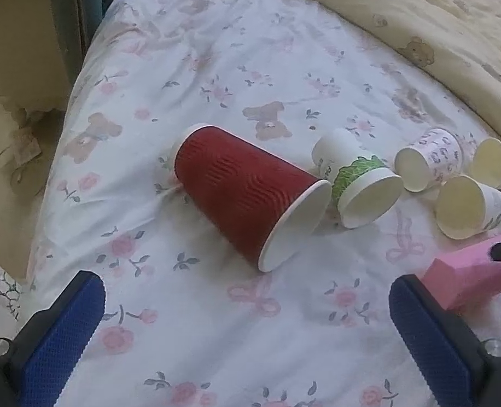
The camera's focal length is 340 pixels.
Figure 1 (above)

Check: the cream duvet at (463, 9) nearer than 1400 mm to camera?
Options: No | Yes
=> Yes
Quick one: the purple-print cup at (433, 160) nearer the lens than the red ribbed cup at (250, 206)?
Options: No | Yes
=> No
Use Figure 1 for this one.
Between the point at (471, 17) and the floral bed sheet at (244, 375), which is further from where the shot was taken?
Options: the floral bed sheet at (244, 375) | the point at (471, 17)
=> the point at (471, 17)
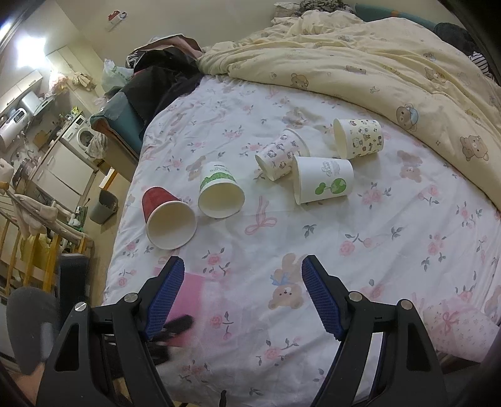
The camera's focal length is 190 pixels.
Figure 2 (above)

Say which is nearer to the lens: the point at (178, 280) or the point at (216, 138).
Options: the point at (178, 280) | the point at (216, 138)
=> the point at (178, 280)
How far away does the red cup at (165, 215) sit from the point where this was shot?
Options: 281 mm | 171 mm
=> 281 mm
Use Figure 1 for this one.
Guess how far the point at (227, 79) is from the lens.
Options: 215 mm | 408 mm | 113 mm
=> 408 mm
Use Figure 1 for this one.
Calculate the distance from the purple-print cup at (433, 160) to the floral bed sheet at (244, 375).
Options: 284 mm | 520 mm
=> 284 mm
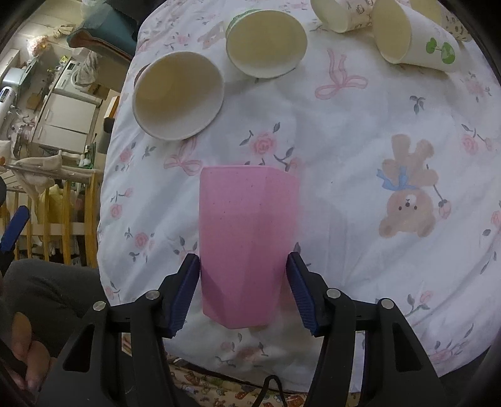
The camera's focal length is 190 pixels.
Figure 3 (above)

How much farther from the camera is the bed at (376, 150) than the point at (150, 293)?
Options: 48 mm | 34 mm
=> 34 mm
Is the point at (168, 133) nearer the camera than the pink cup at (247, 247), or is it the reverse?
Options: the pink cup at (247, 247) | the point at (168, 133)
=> the pink cup at (247, 247)
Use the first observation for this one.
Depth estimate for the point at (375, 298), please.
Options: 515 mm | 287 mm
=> 287 mm
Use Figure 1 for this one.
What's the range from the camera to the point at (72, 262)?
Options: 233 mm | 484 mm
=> 233 mm
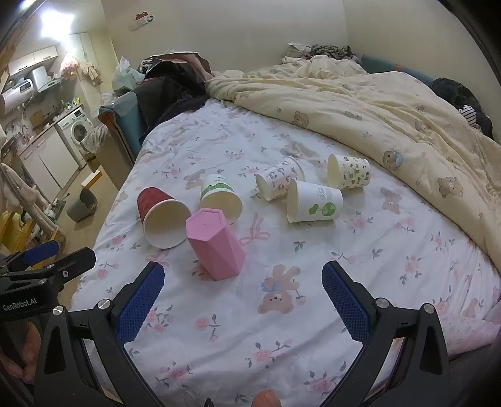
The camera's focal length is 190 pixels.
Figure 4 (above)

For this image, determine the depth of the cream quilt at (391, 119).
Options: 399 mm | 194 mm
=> 399 mm
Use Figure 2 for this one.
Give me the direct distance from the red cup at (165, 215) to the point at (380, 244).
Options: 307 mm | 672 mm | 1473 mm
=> 307 mm
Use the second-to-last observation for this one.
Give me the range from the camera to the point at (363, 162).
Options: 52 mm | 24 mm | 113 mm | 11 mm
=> 113 mm
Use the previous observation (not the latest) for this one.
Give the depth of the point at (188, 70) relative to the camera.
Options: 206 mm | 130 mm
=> 130 mm
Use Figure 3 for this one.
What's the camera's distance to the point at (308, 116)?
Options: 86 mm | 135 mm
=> 135 mm
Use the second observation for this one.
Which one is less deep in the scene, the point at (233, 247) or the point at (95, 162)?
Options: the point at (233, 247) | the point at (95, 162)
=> the point at (233, 247)
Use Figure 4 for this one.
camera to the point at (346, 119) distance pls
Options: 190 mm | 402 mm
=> 402 mm
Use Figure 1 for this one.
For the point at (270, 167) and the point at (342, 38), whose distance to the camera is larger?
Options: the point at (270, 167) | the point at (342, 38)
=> the point at (342, 38)
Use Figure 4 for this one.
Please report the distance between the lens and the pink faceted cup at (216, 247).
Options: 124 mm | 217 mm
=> 217 mm
